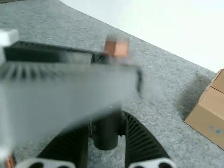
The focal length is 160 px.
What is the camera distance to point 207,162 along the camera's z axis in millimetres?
224

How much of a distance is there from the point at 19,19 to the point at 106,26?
0.262m

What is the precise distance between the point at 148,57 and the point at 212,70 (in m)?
0.176

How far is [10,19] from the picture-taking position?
1.528ft

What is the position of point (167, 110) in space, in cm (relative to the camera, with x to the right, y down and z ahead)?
(9.4, 4.8, 28.7)

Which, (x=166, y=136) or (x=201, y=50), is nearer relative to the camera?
(x=166, y=136)

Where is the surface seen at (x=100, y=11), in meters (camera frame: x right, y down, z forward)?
(-0.053, -0.251, 0.546)

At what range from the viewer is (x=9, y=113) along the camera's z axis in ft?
0.159

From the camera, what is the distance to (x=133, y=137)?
0.096 metres

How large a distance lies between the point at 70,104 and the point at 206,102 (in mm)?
325

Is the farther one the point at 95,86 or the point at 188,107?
the point at 188,107

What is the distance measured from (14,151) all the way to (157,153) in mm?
192

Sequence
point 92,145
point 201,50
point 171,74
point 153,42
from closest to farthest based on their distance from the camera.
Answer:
1. point 92,145
2. point 171,74
3. point 201,50
4. point 153,42

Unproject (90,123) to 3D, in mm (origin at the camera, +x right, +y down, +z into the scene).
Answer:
(-18, 28, 111)

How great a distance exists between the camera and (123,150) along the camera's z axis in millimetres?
217

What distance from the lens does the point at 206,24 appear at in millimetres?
384

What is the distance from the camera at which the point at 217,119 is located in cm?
22.8

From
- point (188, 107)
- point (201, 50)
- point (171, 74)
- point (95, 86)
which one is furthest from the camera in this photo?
point (201, 50)

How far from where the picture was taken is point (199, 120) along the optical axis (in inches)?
9.85

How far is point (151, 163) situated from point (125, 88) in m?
0.039

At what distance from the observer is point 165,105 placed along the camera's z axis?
0.297 metres

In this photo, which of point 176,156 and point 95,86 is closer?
point 95,86

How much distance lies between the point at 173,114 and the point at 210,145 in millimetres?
71
